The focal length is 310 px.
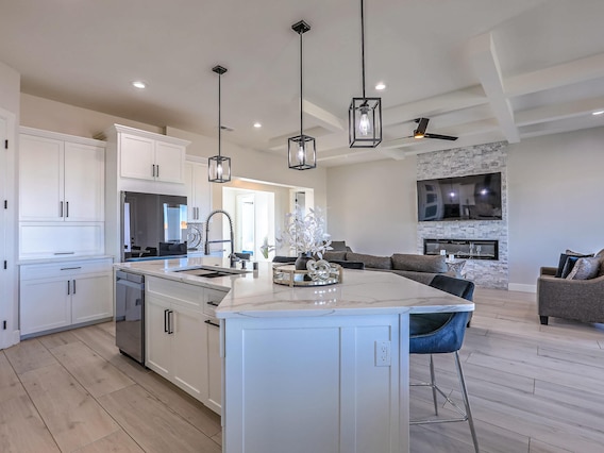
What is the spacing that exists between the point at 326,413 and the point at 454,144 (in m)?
6.35

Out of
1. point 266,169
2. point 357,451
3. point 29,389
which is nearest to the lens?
point 357,451

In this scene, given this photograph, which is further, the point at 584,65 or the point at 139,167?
the point at 139,167

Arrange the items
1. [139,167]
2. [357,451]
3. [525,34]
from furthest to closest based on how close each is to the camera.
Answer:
[139,167] → [525,34] → [357,451]

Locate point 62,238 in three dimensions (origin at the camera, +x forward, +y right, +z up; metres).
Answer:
(3.88, -3.04, -0.15)

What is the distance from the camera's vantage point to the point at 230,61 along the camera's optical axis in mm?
3196

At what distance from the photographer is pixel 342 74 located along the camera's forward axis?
3520 millimetres

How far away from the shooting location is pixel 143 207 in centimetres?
410

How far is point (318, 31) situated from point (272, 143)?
347cm

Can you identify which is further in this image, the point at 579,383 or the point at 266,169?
the point at 266,169

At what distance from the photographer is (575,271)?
3.87 meters

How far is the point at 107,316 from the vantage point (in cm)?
402

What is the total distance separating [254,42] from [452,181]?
5.39 m

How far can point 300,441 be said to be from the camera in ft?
4.51

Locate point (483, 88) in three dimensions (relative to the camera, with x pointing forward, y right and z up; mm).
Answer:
(3643, 2117, 1610)

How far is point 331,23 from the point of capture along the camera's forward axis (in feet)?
8.57

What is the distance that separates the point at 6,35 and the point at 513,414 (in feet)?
16.3

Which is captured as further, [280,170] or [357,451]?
[280,170]

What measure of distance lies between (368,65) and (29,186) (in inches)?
161

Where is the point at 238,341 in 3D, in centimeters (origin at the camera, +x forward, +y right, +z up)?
(135, -28, -50)

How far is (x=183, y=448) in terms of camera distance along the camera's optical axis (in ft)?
5.69

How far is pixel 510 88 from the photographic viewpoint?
11.9ft

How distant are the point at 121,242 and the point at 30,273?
0.94 metres
